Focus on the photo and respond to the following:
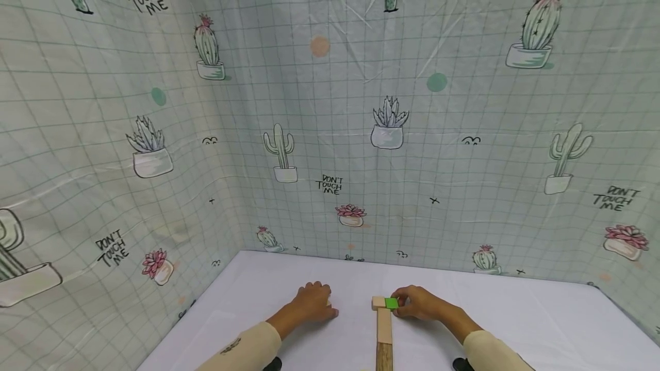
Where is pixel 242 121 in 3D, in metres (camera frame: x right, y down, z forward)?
(-0.197, -0.168, 0.591)

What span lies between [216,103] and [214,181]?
0.735 ft

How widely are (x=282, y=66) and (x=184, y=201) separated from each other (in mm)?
380

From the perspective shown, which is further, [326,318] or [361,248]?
[361,248]

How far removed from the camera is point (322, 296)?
0.568m

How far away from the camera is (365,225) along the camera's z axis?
68.6 centimetres

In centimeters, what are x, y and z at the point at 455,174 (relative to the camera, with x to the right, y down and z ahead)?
(29.2, -3.1, 57.1)

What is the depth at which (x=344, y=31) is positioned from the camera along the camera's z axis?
0.468 meters

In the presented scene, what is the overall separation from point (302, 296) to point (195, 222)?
313 mm

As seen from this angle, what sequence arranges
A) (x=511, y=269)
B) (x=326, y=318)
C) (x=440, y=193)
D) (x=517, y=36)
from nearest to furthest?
(x=517, y=36)
(x=326, y=318)
(x=440, y=193)
(x=511, y=269)

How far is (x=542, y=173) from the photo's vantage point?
52.5 centimetres

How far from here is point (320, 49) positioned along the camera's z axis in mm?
485

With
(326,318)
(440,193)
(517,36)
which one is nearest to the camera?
(517,36)

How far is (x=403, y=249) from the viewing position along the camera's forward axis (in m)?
0.709

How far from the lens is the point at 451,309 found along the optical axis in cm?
48.2

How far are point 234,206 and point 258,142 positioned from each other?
9.53 inches

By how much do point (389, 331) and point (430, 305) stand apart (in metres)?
0.110

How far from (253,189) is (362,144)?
327mm

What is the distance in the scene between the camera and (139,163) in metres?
0.439

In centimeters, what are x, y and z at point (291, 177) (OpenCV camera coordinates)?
(-9.0, -2.6, 64.4)

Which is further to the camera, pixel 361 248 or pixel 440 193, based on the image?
pixel 361 248

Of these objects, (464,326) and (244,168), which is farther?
(244,168)

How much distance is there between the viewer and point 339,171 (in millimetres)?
609
